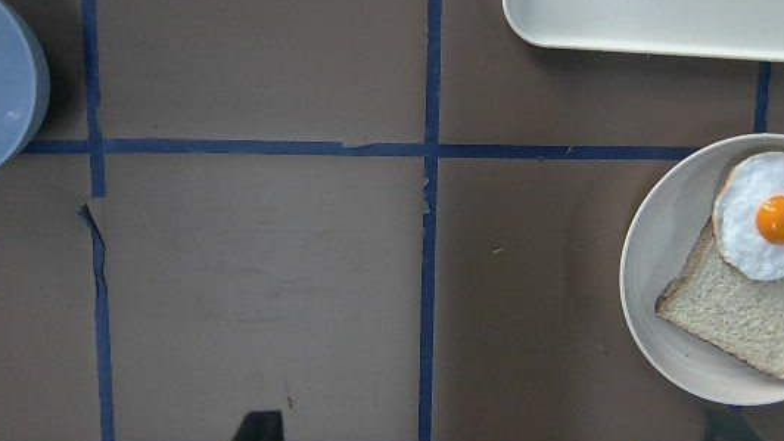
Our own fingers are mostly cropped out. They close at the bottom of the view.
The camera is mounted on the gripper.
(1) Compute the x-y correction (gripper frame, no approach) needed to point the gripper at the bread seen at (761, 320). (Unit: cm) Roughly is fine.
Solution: Right 22 centimeters; down 8 centimeters
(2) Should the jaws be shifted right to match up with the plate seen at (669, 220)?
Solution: Yes
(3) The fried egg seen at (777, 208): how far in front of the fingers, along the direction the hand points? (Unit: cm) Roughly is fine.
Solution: 32 centimeters
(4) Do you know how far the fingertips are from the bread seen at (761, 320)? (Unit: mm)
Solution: 409 millimeters
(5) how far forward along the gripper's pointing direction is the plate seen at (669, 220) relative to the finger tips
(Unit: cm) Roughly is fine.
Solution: 34 centimeters
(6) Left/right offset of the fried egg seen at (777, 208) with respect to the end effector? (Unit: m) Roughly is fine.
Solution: Right 0.22 meters
